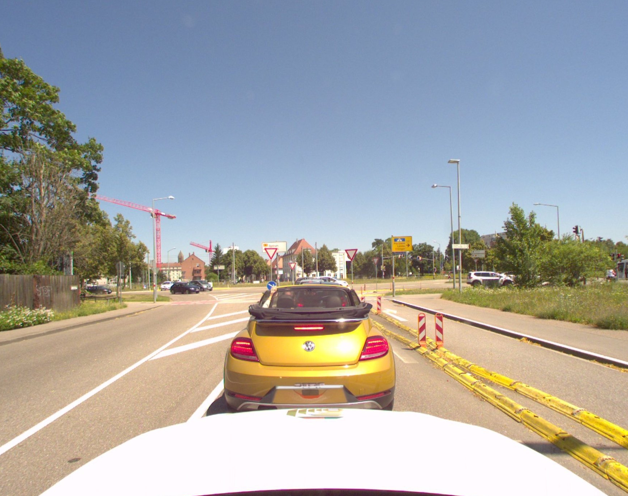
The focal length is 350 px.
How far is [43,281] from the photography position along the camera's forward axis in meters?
15.6

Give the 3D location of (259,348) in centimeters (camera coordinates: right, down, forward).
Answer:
(-54, 97, 335)

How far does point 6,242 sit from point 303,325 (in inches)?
951

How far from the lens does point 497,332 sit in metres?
9.21

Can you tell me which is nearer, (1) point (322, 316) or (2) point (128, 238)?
(1) point (322, 316)

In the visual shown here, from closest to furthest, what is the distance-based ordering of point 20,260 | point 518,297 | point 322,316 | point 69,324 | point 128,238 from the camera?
point 322,316 < point 69,324 < point 518,297 < point 20,260 < point 128,238

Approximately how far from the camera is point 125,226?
3637cm

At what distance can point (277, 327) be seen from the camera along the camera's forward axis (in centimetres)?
351

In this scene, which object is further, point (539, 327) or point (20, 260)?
point (20, 260)

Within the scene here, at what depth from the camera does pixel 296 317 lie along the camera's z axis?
3.72 metres

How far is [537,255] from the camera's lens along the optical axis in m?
23.2

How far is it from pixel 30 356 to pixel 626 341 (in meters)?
12.9

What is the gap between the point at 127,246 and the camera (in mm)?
35135

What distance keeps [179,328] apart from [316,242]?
65.8 m

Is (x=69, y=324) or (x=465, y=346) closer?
(x=465, y=346)

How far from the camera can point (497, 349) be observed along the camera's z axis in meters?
7.17

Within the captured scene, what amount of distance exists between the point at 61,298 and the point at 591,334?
67.4 ft

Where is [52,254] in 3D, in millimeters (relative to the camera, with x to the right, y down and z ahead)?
(-13129, 365, 17487)

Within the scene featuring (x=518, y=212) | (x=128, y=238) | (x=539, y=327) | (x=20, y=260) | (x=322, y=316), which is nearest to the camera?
(x=322, y=316)

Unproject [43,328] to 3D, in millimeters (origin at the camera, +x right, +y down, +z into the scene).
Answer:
(-9861, 2923, 12505)

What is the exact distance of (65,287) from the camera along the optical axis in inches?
673

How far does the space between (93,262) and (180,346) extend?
108 ft

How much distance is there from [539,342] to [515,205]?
61.0 feet
